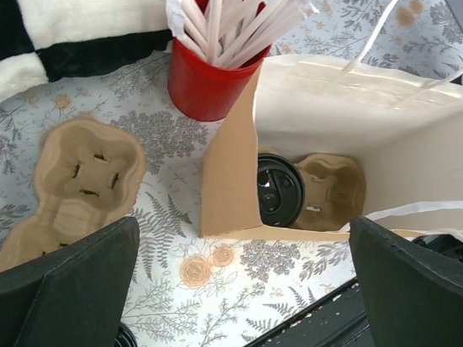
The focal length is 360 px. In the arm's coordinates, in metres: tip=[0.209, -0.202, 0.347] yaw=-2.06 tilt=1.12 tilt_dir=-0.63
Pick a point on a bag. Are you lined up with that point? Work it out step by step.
Bag: pixel (416, 126)
Spot straight below the gripper: (175, 246)
Error right in the picture ~ 0.221 m
Error up in the picture ~ 0.117 m
Picture right, in the arm's axes = (cos(yaw), sin(yaw)) = (cos(-2.06), sin(-2.06)) = (-0.470, -0.883)
Picture up, in the arm's axes = (-sin(yaw), cos(yaw)) = (0.883, -0.470)
Move = error right * picture right + error up * picture up = 0.221 * (-0.470, -0.883) + 0.117 * (0.883, -0.470) = (-0.001, -0.250) m
Target = tip + move = (0.209, -0.202) + (-0.001, -0.250) = (0.208, -0.452) m
Distance to move = sqrt((-0.001)**2 + (-0.250)**2) = 0.250 m
Lined up (within 0.02 m)? 0.250 >= 0.02, so no
